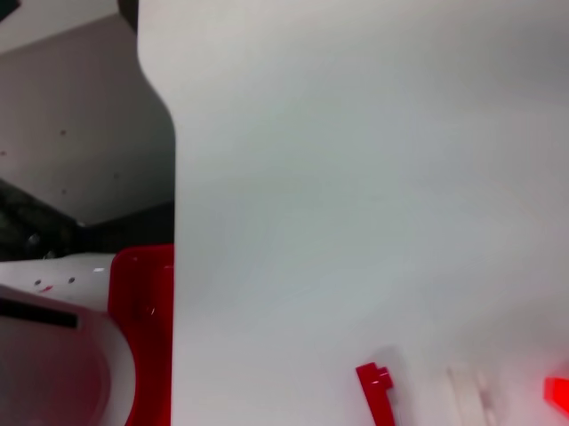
The point at <367, 127> and the red box at <143, 337>: how much farther off is the second one? Answer: approx. 457 millimetres
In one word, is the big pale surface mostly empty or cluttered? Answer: Empty
Please tell me the depth of the white block at <465, 390> as seen from the camera. Answer: approx. 230 millimetres
Can you tell me whether the point at <496, 374> or the point at <368, 79> is closer to the camera? Answer: the point at <496, 374>
closest to cam between the point at <212, 32> and the point at <378, 392>? Answer: the point at <378, 392>
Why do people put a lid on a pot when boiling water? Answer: A lid keeps the heat in, so the water boils faster.
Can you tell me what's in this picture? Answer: A mostly bare white surface has a few small red and white pieces near its bottom edge, with a red container-like object and a pale rounded object off to the left.
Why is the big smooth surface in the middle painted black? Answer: It isn't black; it's white.
